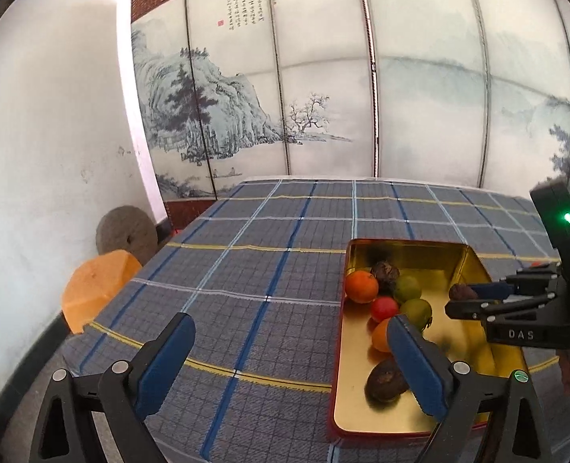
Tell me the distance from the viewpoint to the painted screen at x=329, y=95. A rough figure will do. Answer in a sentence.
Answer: Its depth is about 930 millimetres.
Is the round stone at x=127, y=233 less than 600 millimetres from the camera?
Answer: No
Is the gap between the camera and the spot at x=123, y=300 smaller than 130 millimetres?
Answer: No
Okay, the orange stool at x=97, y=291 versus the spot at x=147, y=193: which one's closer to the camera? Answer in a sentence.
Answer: The orange stool at x=97, y=291 is closest.
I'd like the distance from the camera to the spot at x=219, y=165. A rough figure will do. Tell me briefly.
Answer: Looks like 1377 millimetres.
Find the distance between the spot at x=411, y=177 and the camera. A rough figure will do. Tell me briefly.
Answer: About 919 millimetres from the camera.
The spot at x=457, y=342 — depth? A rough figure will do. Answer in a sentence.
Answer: It's about 195 millimetres away.
